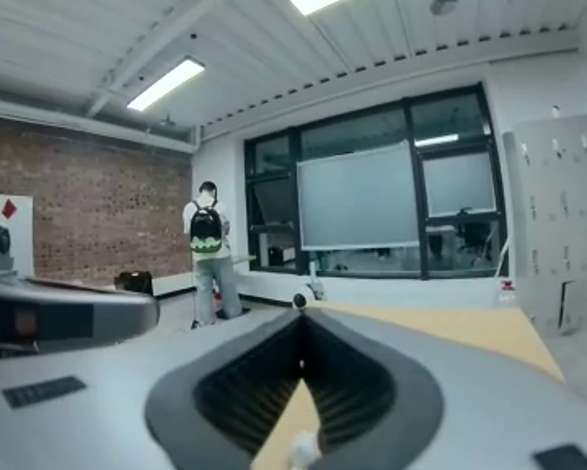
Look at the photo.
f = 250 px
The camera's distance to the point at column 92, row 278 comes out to 2.89 metres.
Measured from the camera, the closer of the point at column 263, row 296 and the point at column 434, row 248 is the point at column 434, row 248.
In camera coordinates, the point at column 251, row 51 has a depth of 1.99 metres.
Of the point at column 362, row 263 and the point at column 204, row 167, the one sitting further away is the point at column 204, row 167.
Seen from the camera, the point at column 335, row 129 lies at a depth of 3.10 metres.
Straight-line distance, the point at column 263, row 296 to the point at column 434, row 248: 2.38 metres.
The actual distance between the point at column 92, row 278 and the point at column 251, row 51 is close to 3.49 metres.
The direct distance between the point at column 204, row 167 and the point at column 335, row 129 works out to 2.33 metres.
